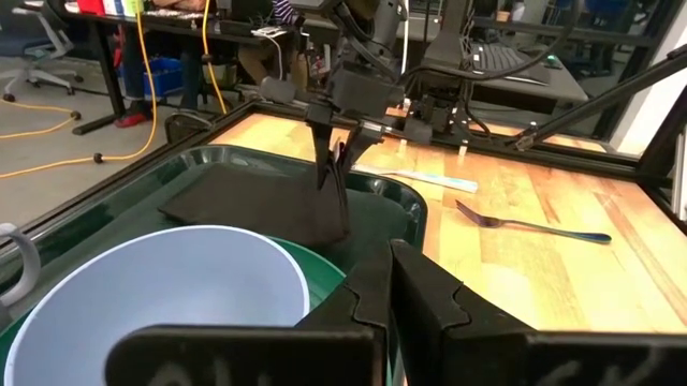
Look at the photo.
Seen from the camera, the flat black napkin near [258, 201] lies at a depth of 44.2 cm.
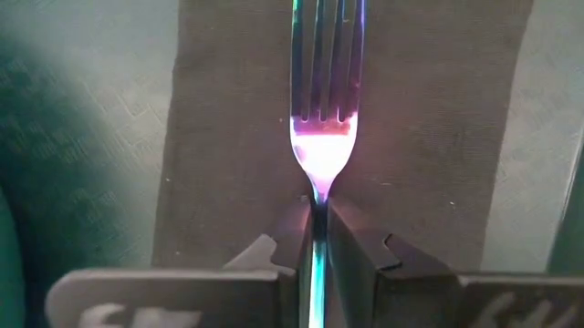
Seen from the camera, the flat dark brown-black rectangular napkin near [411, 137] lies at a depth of 10.1 cm.
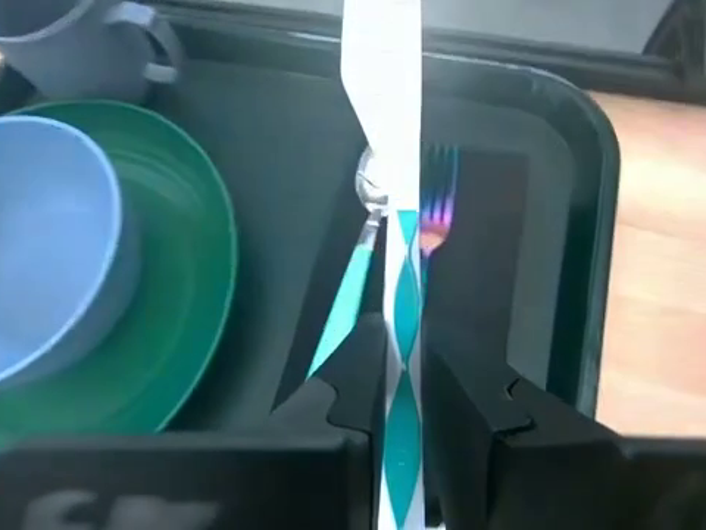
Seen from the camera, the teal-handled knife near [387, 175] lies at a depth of 11.1 cm.
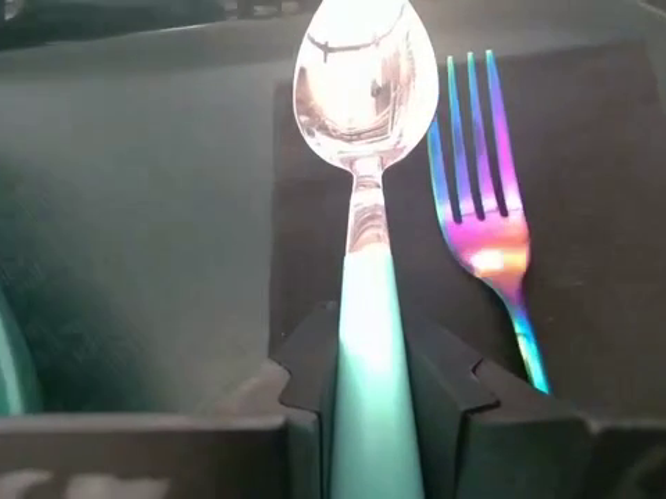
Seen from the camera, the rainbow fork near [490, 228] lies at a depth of 12.4 cm.
